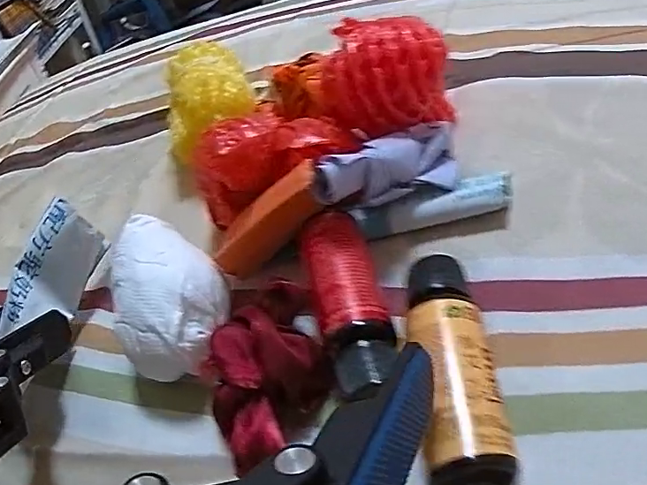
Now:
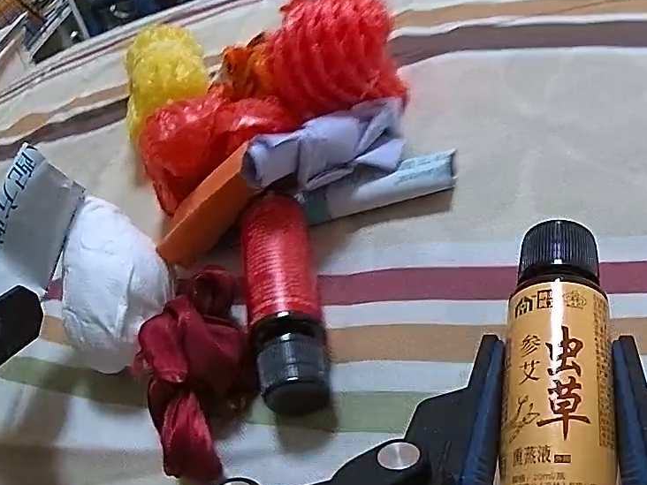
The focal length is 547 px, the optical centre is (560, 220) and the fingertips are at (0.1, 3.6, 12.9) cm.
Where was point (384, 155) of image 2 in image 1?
[442, 174]
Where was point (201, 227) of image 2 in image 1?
[261, 240]
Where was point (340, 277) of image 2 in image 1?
[404, 289]
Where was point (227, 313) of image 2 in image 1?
[293, 322]
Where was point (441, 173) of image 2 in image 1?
[498, 193]
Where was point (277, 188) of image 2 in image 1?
[341, 204]
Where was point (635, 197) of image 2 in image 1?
out of view
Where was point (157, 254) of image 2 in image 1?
[213, 265]
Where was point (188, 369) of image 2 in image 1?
[263, 375]
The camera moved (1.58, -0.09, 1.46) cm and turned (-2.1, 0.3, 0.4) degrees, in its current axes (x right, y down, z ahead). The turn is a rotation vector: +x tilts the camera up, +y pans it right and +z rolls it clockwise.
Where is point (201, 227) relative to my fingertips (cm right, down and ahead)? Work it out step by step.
In image 1: (261, 240)
Lens distortion: too large to triangulate
Depth by eye ≈ 15.2 cm
Right of the camera ≈ -11.8 cm
Down from the camera ≈ 0.2 cm
Offset = (right, down, depth) - fingertips = (-11.8, 0.2, 15.2) - (0.1, 3.6, 12.9) = (-11.9, -3.4, 2.3) cm
Between the fingers? no
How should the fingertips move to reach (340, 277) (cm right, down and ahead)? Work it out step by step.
In image 1: (404, 289)
Lens distortion: too large to triangulate
Depth by eye ≈ 16.1 cm
Right of the camera ≈ -6.9 cm
Down from the camera ≈ 1.8 cm
Offset = (right, down, depth) - fingertips = (-6.9, 1.8, 16.1) - (0.1, 3.6, 12.9) = (-7.0, -1.8, 3.2) cm
Between the fingers? no
